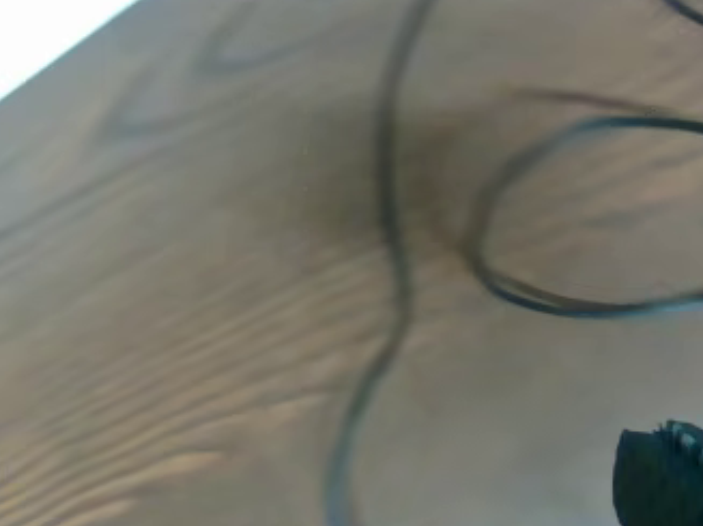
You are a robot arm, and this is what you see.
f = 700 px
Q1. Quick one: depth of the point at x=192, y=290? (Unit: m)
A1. It's about 0.440 metres away.

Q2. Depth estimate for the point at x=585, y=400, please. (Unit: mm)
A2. Depth: 352 millimetres.

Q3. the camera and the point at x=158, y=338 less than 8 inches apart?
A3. no

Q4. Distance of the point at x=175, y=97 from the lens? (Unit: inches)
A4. It's roughly 19.1 inches from the lens.

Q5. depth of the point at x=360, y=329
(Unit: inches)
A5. 15.7 inches, roughly.

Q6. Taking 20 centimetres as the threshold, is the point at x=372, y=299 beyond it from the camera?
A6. yes

